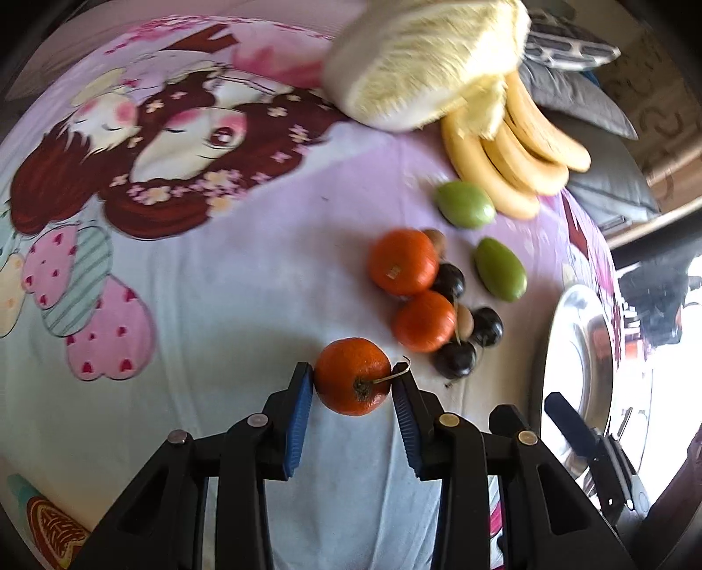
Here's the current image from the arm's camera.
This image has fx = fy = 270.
**Question:** Which of the two, the rounder green fruit at (464, 204) or the cartoon-print cloth, is further from the camera?
**Answer:** The rounder green fruit.

**Question:** Tell me if the small orange fruit at (403, 260) would slide into a 6 centimetres opening without touching the sides. Write 1 for yes and 0 for no.
**Answer:** 1

**Question:** What depth would a depth sensor at the camera report for the small orange fruit at (403, 260)? [centimeters] A rough figure will do. Spell it out.
**Answer:** Fourteen centimetres.

